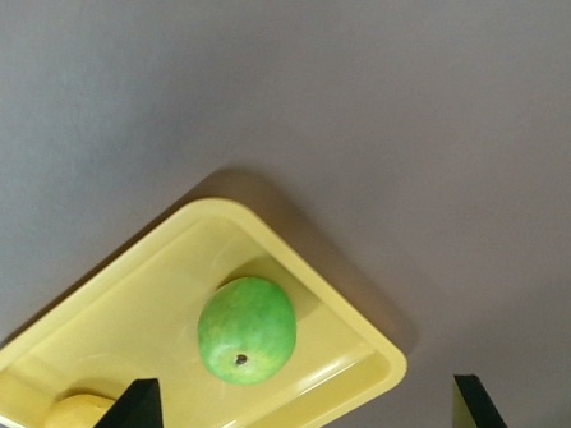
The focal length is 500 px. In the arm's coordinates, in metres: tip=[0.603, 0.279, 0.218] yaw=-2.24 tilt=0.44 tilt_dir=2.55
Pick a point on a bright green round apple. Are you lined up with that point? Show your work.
Bright green round apple: pixel (248, 325)
Where the gripper would land: (309, 126)
Gap right in the image: about -0.051 m
Gap up in the image: about -0.132 m
Image right, in the arm's axes = (cos(yaw), sin(yaw)) = (cos(-2.24), sin(-2.24)) = (-0.620, -0.784)
Image up, in the arm's axes = (-sin(yaw), cos(yaw)) = (0.784, -0.620)
Move = gap right * image right + gap up * image up = -0.051 * (-0.620, -0.784) + (-0.132) * (0.784, -0.620) = (-0.072, 0.122) m
New position = tip + move = (0.603, 0.279) + (-0.072, 0.122) = (0.531, 0.401) m
Length of the move = sqrt((-0.072)^2 + 0.122^2) = 0.142 m
Lined up (within 0.02 m)? 0.142 >= 0.02, so no
